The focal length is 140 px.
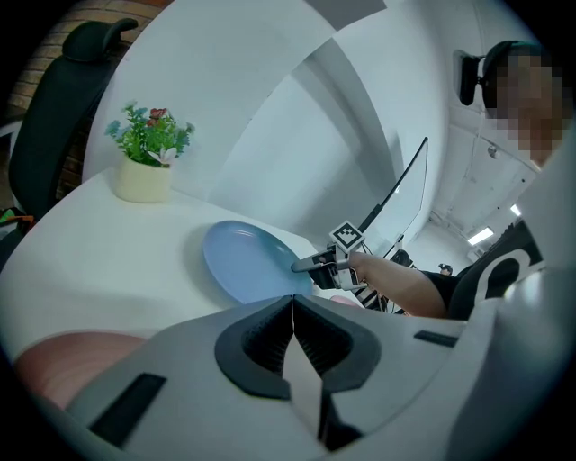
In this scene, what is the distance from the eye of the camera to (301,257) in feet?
1.645

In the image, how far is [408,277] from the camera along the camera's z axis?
23.3cm

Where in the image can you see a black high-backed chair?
(64, 98)

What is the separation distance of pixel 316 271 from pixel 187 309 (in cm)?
27.7

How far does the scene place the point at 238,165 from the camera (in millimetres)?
512

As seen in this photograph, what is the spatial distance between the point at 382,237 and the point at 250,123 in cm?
117.1

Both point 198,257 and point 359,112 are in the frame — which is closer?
point 198,257

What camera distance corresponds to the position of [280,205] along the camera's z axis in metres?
0.738

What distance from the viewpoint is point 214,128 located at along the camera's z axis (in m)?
0.271

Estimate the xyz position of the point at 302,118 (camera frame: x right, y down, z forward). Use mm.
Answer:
(51, -496, 509)

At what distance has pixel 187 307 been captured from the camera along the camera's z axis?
13.6 cm

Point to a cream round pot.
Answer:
(145,168)

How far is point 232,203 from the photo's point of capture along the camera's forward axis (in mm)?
600

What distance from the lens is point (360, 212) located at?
1.166m

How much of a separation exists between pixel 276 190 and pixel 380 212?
58.5cm

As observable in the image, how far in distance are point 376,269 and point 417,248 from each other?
5.301 meters

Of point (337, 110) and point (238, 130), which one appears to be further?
point (337, 110)

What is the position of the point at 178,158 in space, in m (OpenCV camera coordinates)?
(-0.287, -0.182, 0.265)

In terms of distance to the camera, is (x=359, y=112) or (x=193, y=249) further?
(x=359, y=112)
